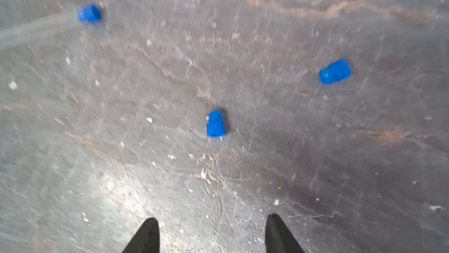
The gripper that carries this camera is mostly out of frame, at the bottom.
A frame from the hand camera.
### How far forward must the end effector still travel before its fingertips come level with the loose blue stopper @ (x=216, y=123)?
Around 4.2 in to go.

